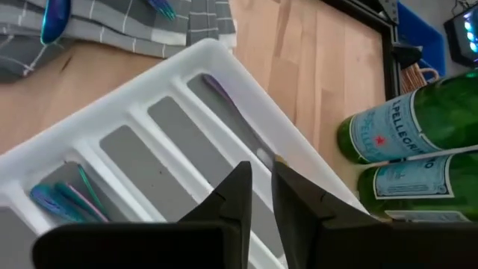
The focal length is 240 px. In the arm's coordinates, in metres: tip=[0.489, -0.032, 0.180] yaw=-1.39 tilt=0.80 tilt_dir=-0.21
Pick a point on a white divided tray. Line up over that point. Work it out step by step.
White divided tray: at (149, 75)
Where the gripper would land: (187, 205)
Offset right in the picture ≈ -0.059 m
Offset up in the picture ≈ 0.127 m
Picture right, in the arm's axes = (cos(yaw), sin(yaw)) = (cos(-1.39), sin(-1.39)) = (0.180, -0.984)
Picture up, in the arm's axes = (-sin(yaw), cos(yaw)) = (0.984, 0.180)
Move = offset right × picture right + offset up × picture up = -0.059 × (0.180, -0.984) + 0.127 × (0.984, 0.180) = (0.114, 0.081) m
Goal = tip + move = (0.489, -0.032) + (0.114, 0.081) = (0.603, 0.049) m
Length of the move = √(0.114² + 0.081²) = 0.140 m
Lined up already (within 0.02 m)? 0.140 ≥ 0.02, so no
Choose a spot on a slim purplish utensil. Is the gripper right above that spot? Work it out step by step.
Slim purplish utensil: at (215, 84)
Where the gripper would land: (187, 205)
Offset right in the picture ≈ 0.022 m
Offset up in the picture ≈ 0.156 m
Picture right, in the arm's axes = (cos(yaw), sin(yaw)) = (cos(-1.39), sin(-1.39)) = (0.180, -0.984)
Picture up, in the arm's axes = (-sin(yaw), cos(yaw)) = (0.984, 0.180)
Move = offset right × picture right + offset up × picture up = 0.022 × (0.180, -0.984) + 0.156 × (0.984, 0.180) = (0.157, 0.006) m
Goal = tip + move = (0.489, -0.032) + (0.157, 0.006) = (0.646, -0.026) m
Length of the move = √(0.157² + 0.006²) = 0.157 m
Lined up (within 0.02 m)? 0.157 ≥ 0.02, so no
